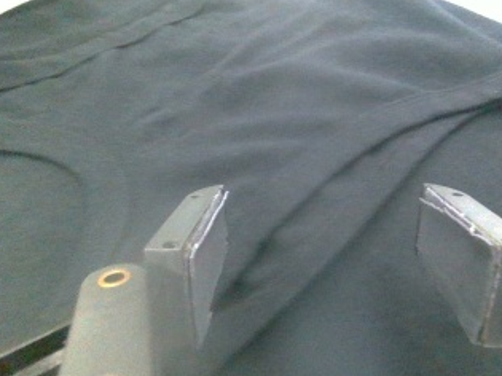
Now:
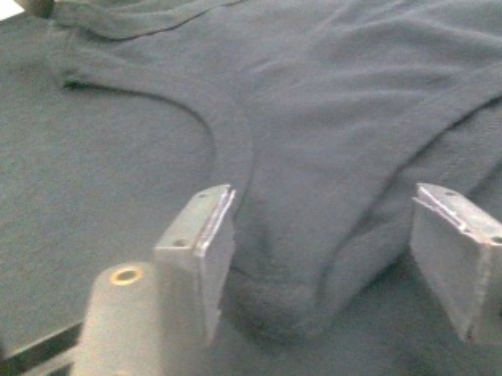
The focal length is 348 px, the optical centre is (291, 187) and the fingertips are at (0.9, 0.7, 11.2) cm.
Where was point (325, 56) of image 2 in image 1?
[217, 103]
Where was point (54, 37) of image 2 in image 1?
out of view
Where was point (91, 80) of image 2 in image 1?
out of view
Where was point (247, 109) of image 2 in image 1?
[132, 166]
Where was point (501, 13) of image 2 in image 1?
[386, 53]
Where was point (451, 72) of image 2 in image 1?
[337, 117]
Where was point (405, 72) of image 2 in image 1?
[294, 118]
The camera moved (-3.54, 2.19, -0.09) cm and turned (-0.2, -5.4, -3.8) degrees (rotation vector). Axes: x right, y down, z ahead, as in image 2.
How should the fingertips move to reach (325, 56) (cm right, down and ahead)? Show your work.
Same point in image 1: (217, 103)
Lens distortion: small
Corrected for the turn = (217, 103) rotated by (0.2, 5.4, 3.8) degrees = (256, 99)
Disparity in x = 256 - 325 = -69 px
Pixels from centre = 256 - 291 = -35 px
Depth = (focal length × move right - pixels from centre × move ahead) / disparity = (348 × (-3.54) - (-35) × (-0.09)) / (-69) = (-1231.92 - 3.15) / (-69) = -1235.07 / (-69) = 17.9 cm
Right of the camera = (x - centre x) × depth / focal length = (325 - 291) × 17.9 / 348 = 1.7 cm
Down from the camera = (y - centre y) × depth / focal length = (56 - 187) × 17.9 / 348 = -6.7 cm
From the fingertips = (right, down, depth) - fingertips = (1.7, -6.7, 17.9) - (0.9, 0.7, 11.2) = (0.8, -7.4, 6.7) cm
Between the fingers? no
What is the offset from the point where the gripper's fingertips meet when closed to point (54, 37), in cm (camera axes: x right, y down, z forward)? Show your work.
Same point in image 1: out of view, so can't triangulate
Estimated depth ≈ 20.8 cm
Right of the camera ≈ -14.3 cm
Down from the camera ≈ -9.1 cm
From the fingertips = (right, down, depth) - fingertips = (-14.3, -9.1, 20.8) - (0.9, 0.7, 11.2) = (-15.2, -9.8, 9.6) cm
Between the fingers? no
